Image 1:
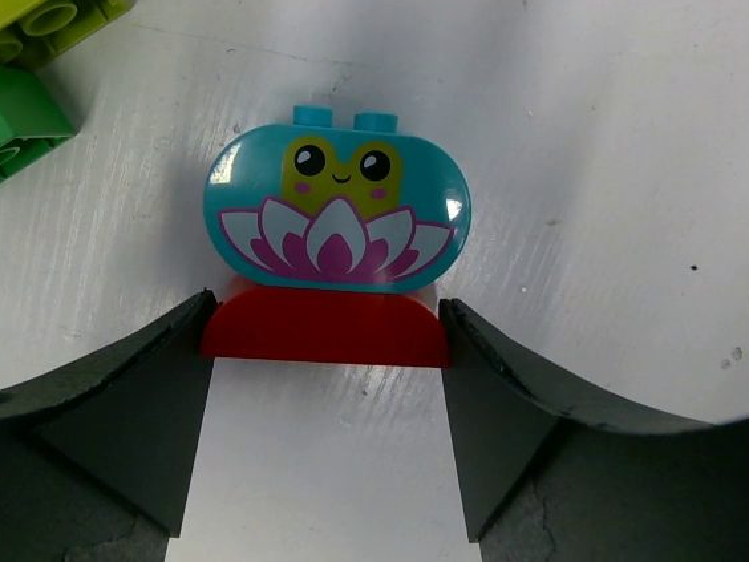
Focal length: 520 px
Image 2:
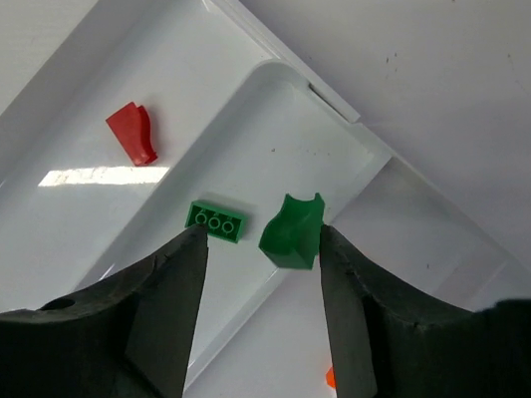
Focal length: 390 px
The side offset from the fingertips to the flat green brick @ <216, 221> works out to 1.1 in left.
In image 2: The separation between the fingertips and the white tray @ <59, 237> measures 6.1 in.
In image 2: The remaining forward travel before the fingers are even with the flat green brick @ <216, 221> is 1.9 in.
